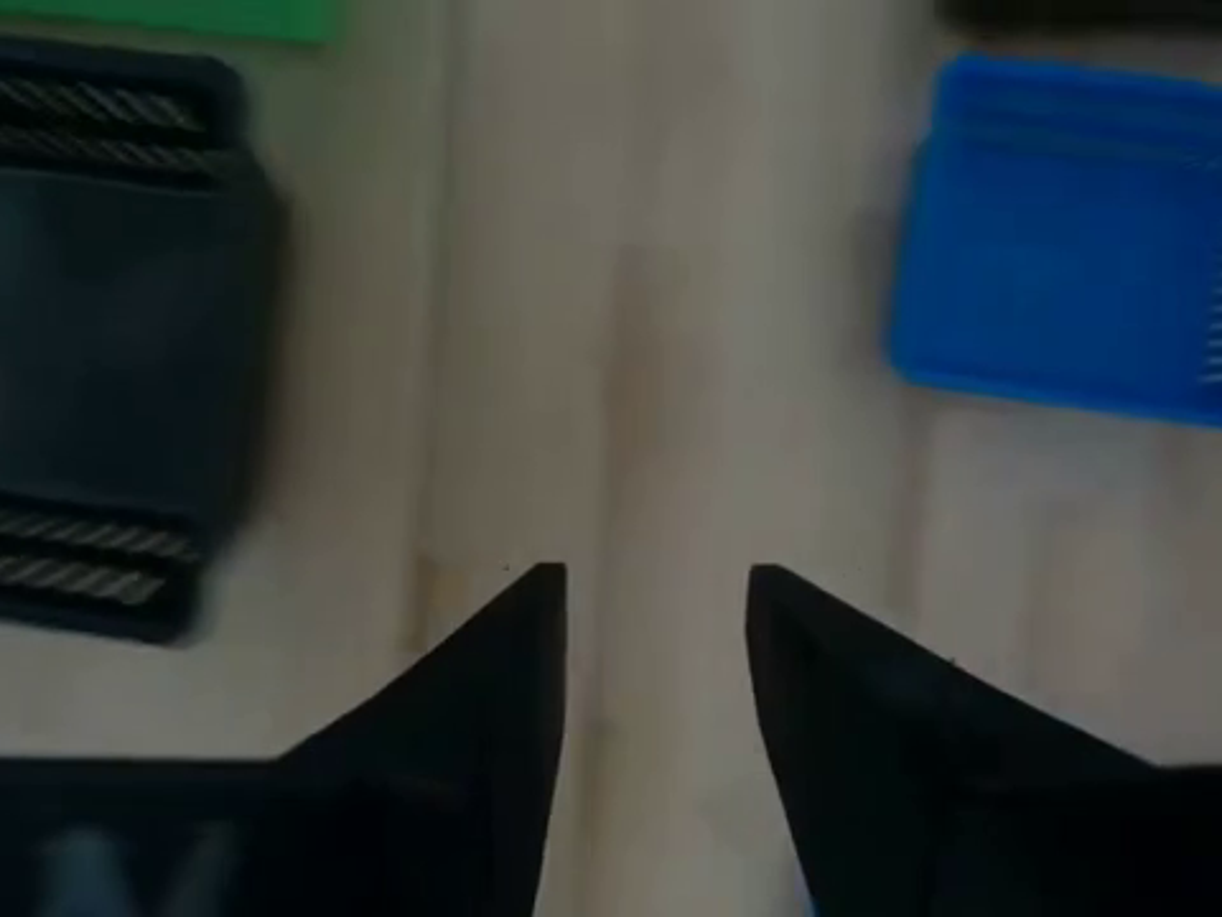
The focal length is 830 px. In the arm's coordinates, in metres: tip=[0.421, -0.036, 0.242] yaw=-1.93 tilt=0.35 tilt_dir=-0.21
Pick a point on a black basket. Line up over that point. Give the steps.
Black basket: at (19, 332)
Spot straight below the gripper: (653, 509)
Error right in the image ≈ -0.261 m
Error up in the image ≈ 0.073 m
Image right, in the arm's axes = (cos(yaw), sin(yaw)) = (cos(-1.93), sin(-1.93)) = (-0.352, -0.936)
Image up, in the arm's axes = (-sin(yaw), cos(yaw)) = (0.936, -0.352)
Move = error right × image right + error up × image up = -0.261 × (-0.352, -0.936) + 0.073 × (0.936, -0.352) = (0.160, 0.219) m
New position = tip + move = (0.421, -0.036) + (0.160, 0.219) = (0.581, 0.183) m
Distance to move = √(0.160² + 0.219²) = 0.271 m
Lined up already (within 0.02 m)? 0.271 ≥ 0.02, so no
